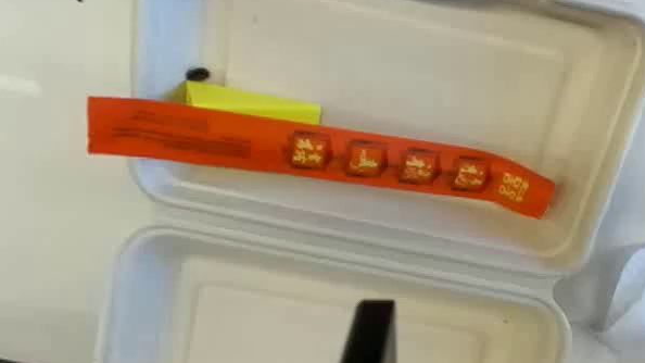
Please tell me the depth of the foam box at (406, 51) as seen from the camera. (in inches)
about 15.0 inches
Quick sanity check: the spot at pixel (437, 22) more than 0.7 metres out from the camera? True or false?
false
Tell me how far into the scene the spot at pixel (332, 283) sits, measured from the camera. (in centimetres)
about 44.6 centimetres
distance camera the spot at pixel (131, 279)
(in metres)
about 0.424 metres
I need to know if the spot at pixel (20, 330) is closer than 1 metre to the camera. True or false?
true
